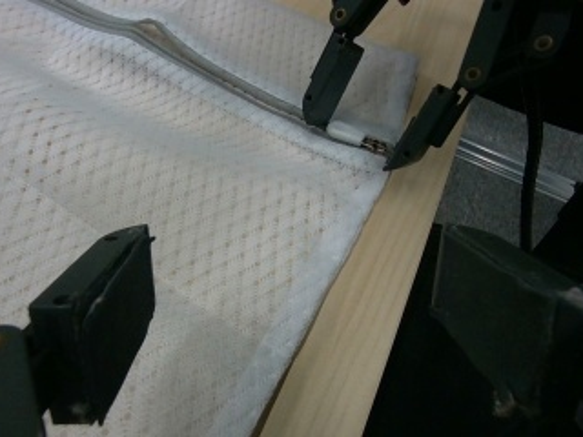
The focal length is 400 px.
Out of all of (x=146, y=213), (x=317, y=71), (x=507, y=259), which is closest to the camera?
(x=507, y=259)

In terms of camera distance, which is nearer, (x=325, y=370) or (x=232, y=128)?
(x=325, y=370)

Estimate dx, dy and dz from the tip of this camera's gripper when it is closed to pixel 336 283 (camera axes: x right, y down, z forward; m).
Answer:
(0.015, 0.017, 0.041)

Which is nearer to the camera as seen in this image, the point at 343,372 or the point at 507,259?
the point at 507,259

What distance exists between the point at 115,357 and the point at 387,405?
0.125 meters

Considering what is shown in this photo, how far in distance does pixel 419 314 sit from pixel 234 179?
10.6 centimetres

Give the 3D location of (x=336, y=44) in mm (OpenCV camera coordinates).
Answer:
(20, -80, 183)

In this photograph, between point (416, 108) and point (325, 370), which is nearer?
point (325, 370)

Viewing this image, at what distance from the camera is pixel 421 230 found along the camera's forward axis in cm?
17.7

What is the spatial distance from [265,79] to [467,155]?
105.2 cm

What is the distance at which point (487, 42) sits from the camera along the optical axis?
0.154 metres

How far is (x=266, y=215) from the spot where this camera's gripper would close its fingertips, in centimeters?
5.2

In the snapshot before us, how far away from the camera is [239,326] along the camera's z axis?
13.6 cm

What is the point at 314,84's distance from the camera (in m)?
0.186

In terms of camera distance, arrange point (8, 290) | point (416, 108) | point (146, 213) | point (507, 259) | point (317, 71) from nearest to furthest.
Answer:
point (507, 259) → point (8, 290) → point (146, 213) → point (317, 71) → point (416, 108)

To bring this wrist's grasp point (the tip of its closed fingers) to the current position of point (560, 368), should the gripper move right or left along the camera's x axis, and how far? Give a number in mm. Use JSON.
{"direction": "right", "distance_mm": 41}

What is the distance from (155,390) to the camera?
0.393ft

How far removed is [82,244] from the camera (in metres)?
0.141

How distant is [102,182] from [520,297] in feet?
0.485

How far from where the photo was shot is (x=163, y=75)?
0.664ft

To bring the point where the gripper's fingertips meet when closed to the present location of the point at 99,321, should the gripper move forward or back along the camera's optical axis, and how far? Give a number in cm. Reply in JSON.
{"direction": "back", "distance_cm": 4.6}

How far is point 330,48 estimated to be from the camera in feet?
0.605

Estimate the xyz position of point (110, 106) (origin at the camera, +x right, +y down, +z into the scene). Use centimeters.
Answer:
(-8.7, -5.4, 18.4)

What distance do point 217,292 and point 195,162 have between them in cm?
6.2

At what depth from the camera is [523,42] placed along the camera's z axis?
157mm

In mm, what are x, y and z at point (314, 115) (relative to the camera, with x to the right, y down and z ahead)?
(10, -49, 189)

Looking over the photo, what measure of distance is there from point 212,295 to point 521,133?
1.320m
